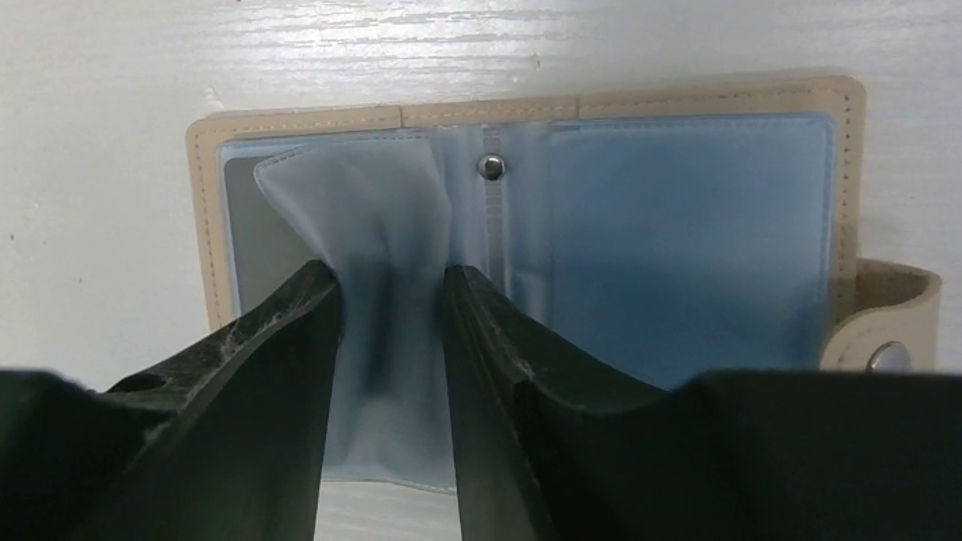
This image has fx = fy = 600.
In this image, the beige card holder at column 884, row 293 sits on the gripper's right.
